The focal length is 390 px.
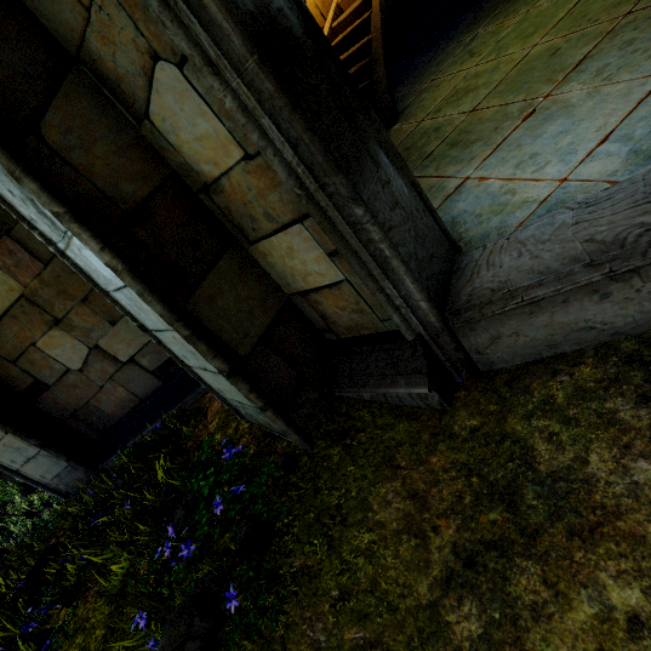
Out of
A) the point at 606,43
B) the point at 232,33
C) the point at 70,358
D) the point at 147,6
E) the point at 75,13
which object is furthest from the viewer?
the point at 70,358

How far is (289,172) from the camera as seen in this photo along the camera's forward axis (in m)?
1.90

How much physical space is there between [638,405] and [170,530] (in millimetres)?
3129

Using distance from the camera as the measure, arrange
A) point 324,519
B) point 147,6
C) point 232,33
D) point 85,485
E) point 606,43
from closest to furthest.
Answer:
point 232,33
point 147,6
point 324,519
point 606,43
point 85,485

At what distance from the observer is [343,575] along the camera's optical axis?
208 cm

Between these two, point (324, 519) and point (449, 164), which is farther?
point (449, 164)

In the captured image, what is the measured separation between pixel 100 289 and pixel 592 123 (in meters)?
4.00

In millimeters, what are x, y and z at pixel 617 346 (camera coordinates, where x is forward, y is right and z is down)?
(2165, 1667, 120)

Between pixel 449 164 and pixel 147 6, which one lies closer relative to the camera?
pixel 147 6

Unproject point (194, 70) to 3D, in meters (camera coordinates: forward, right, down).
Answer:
(1.82, -0.59, -1.15)

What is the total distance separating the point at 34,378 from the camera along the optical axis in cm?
483

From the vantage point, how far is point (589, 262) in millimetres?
1976

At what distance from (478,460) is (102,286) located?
2699mm

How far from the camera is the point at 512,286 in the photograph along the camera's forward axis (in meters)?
2.22

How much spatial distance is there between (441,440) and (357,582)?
37.1 inches

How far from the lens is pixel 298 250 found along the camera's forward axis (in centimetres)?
244

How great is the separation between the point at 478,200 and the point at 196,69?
2645mm

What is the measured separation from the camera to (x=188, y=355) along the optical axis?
2.82 m

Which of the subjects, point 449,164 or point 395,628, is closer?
point 395,628

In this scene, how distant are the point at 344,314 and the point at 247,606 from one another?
187 cm

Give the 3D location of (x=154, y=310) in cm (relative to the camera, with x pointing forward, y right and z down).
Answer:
(223, -97, -8)

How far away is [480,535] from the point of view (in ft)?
6.22

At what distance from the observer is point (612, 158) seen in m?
2.73
